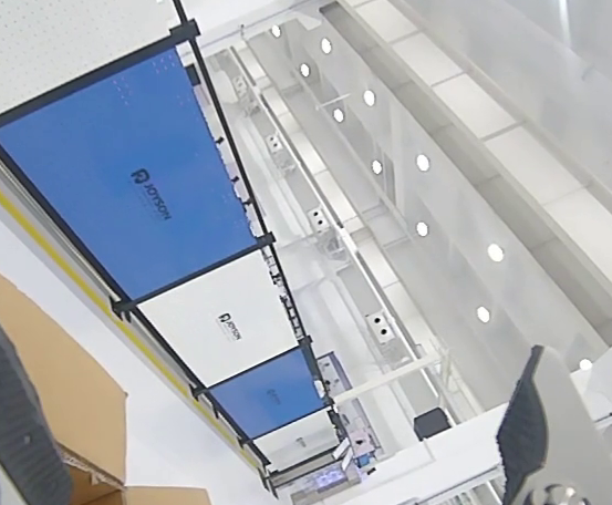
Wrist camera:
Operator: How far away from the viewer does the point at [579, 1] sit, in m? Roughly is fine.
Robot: 7.16
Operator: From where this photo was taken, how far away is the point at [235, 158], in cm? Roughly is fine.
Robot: 294
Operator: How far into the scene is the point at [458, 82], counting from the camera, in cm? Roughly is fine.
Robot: 872
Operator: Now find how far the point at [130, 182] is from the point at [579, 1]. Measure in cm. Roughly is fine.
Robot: 675
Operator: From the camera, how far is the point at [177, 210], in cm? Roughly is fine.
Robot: 300
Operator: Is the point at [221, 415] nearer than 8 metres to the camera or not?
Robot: yes
